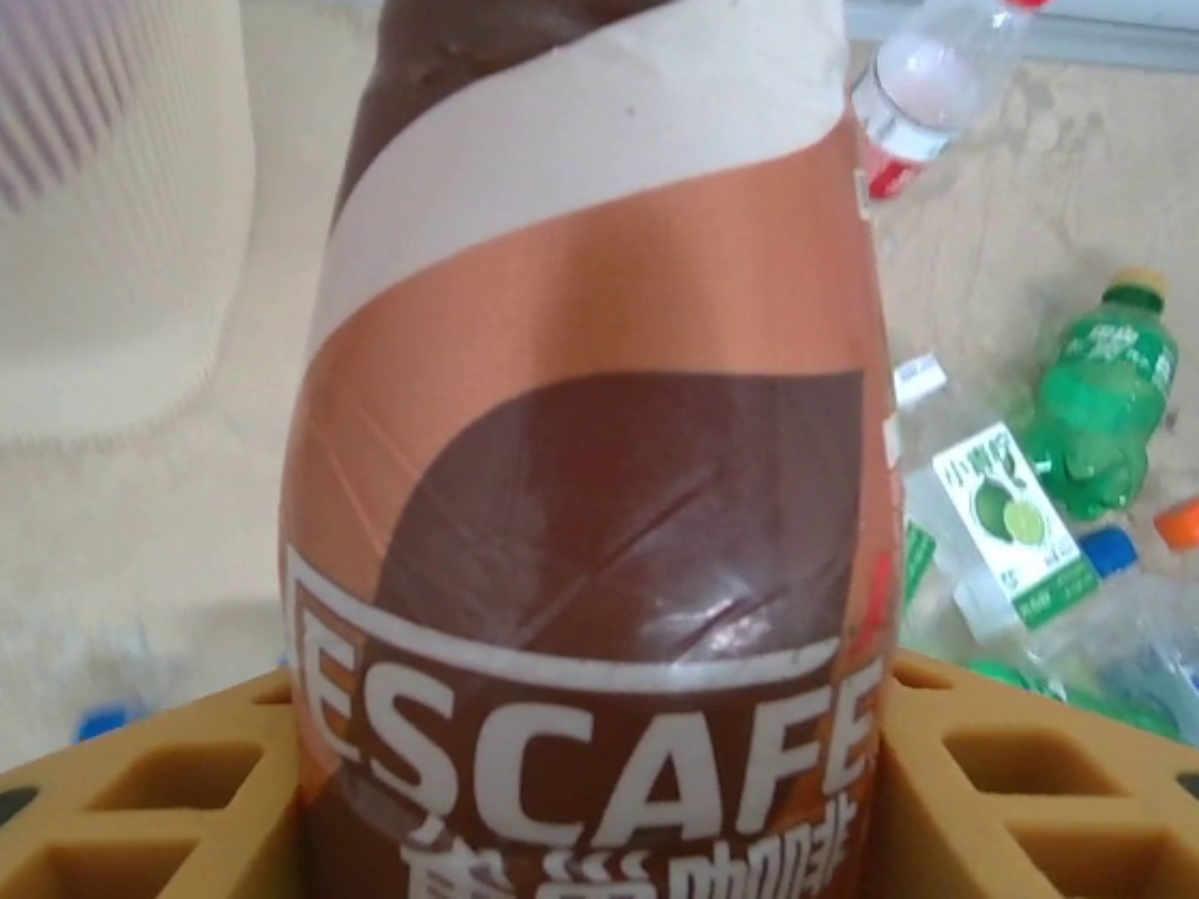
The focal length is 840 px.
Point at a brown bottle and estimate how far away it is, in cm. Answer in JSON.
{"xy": [590, 524], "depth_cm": 5.5}
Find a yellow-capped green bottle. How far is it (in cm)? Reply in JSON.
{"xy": [1105, 385], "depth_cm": 43.9}
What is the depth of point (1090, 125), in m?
0.58
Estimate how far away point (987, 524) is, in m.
0.41
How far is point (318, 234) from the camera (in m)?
0.43
